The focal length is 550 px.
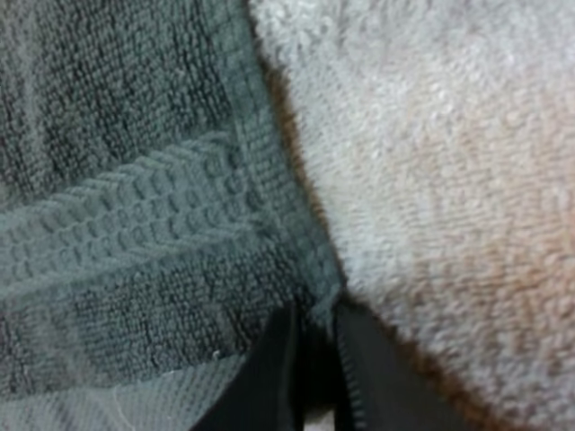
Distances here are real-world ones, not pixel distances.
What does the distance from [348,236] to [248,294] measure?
0.097 feet

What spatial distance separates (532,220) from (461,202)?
12mm

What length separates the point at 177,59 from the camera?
12.7 cm

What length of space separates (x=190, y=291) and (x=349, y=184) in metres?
0.051

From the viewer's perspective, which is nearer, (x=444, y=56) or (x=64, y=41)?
(x=444, y=56)

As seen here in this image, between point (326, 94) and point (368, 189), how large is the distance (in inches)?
0.87

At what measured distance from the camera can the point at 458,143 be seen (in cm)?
10.0

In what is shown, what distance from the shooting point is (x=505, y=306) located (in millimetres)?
101

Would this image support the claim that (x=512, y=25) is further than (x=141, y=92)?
No

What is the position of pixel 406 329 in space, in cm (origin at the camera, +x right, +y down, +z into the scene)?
(2.3, 2.1, 11.0)

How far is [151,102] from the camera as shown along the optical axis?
0.428ft

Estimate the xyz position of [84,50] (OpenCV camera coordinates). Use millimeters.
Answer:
(-53, -44, 140)

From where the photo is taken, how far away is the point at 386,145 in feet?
0.351

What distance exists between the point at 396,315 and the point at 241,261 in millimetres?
38

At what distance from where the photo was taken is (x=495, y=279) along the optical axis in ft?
0.330

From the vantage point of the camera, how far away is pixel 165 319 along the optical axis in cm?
14.0

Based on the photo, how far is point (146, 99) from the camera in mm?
131

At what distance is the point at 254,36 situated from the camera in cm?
11.9

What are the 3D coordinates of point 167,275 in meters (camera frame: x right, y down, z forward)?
(-0.032, 0.013, 0.138)

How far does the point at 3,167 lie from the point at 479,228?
0.135 metres
